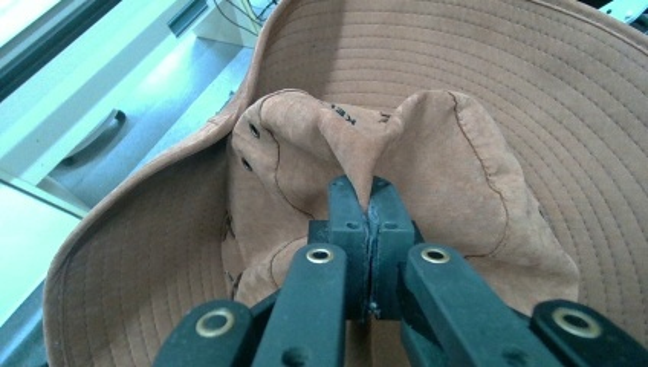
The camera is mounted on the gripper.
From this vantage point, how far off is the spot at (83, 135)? 1.245 metres
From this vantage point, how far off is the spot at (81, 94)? 1.190 metres
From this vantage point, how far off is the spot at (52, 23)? 0.850 metres
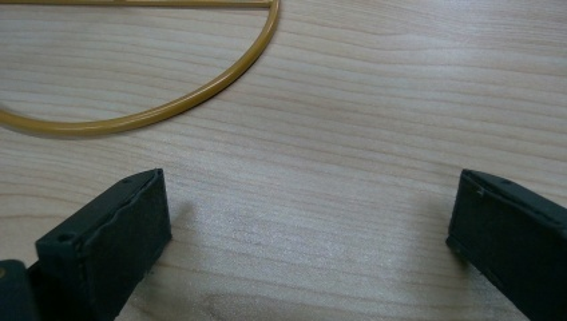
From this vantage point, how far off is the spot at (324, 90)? 0.119 metres
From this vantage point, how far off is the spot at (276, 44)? 0.131 metres
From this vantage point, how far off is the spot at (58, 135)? 0.109 metres
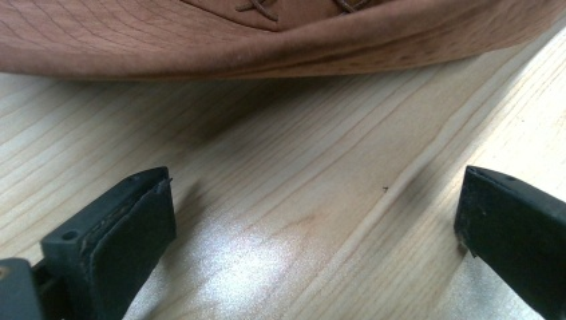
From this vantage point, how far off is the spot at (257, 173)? 0.126 metres
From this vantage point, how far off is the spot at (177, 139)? 0.131 metres
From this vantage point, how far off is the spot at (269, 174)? 0.126 metres
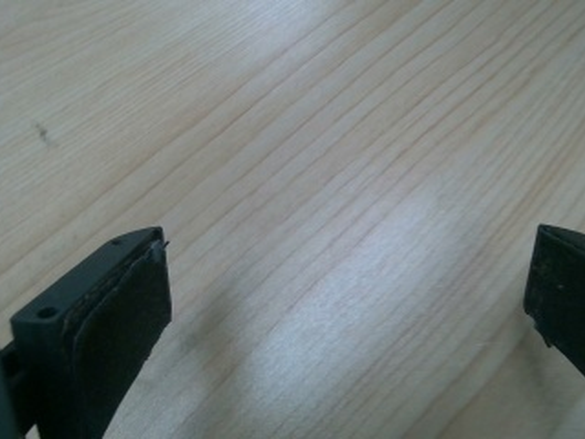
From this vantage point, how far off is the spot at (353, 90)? 0.169 metres
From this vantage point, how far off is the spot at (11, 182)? 0.167 metres
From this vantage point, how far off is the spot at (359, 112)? 0.164 metres
